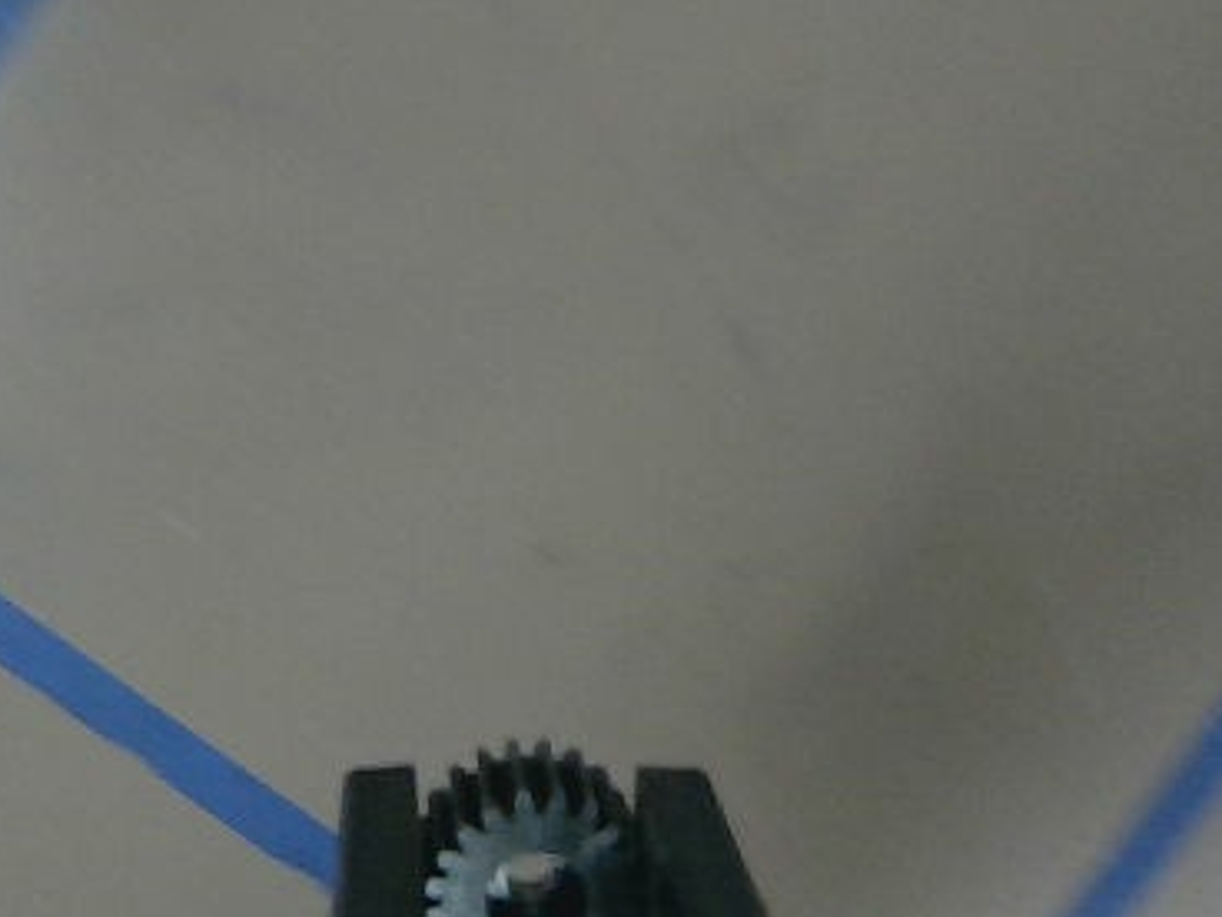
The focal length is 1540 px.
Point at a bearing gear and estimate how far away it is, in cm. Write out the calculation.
Location: (526, 825)
Endpoints: (430, 867), (625, 867)
Apparent size = 625 - 430 = 195 px
Physical size ≈ 1.7 cm
Depth = focal length * physical size / apparent size = 1540 * 1.7 / 195 = 13.4 cm
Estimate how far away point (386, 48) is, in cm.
25.7
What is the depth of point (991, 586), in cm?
26.7
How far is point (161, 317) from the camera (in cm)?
26.1
